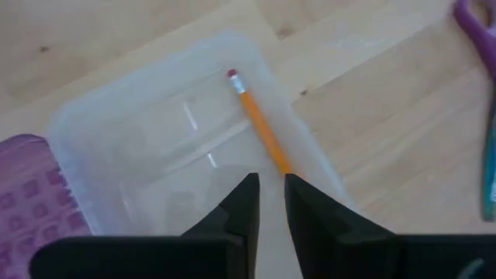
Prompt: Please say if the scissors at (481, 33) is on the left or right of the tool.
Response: Right.

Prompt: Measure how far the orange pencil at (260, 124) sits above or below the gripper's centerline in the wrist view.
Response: Up: 4 millimetres.

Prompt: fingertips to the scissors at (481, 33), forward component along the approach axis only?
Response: 118 millimetres.

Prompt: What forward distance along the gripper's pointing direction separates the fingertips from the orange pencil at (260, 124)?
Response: 81 millimetres.

